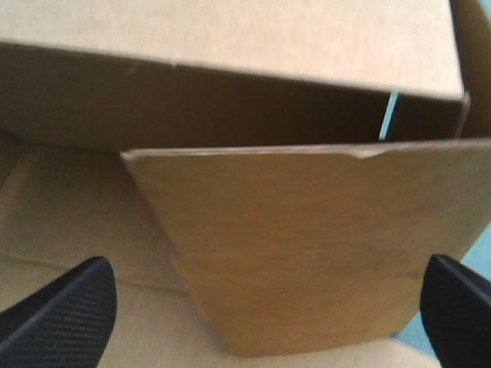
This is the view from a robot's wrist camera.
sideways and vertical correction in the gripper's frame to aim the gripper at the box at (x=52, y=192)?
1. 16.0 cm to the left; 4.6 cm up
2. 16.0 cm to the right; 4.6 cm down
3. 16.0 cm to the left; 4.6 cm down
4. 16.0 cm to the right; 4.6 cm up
3
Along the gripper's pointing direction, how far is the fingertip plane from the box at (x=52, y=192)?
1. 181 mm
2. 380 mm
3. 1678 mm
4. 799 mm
1
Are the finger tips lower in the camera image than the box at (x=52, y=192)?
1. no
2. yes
2
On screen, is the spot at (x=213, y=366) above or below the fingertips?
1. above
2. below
2
